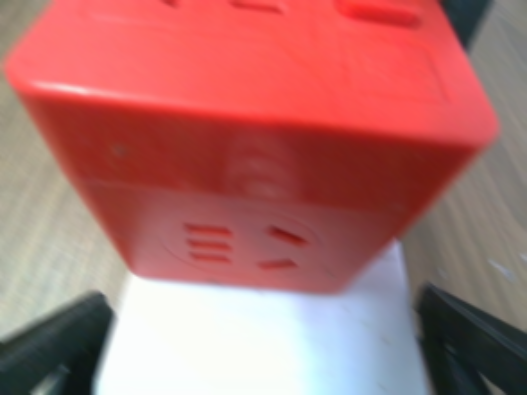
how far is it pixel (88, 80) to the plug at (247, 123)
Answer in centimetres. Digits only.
1.8

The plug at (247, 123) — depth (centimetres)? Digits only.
3.6

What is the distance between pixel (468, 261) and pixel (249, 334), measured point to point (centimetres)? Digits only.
10.6

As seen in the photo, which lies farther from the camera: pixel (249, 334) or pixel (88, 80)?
pixel (249, 334)

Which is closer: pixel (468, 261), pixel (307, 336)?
pixel (307, 336)

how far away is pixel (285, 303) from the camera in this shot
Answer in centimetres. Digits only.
8.4

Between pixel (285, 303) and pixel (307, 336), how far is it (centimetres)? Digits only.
0.9

